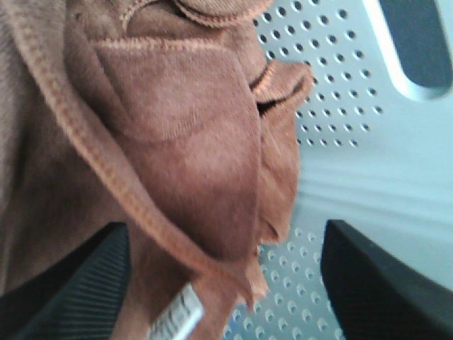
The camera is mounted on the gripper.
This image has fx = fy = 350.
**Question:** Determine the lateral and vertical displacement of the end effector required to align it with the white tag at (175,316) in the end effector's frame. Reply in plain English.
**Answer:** To point right at the white tag at (175,316), I need to shift 0.8 in left and 1.6 in down.

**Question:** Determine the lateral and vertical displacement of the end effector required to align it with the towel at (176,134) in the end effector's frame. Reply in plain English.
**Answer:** To point right at the towel at (176,134), I need to shift 0.8 in left and 1.0 in up.

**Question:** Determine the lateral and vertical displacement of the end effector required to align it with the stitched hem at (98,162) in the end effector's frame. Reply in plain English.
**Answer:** To point right at the stitched hem at (98,162), I need to shift 1.6 in left and 1.1 in up.

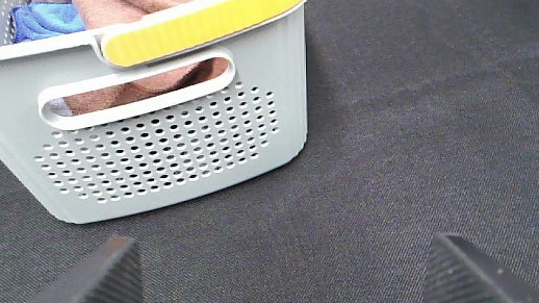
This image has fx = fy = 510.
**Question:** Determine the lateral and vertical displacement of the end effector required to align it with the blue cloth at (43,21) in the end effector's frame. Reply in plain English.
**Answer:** To point right at the blue cloth at (43,21), I need to shift 8.5 in left and 0.1 in up.

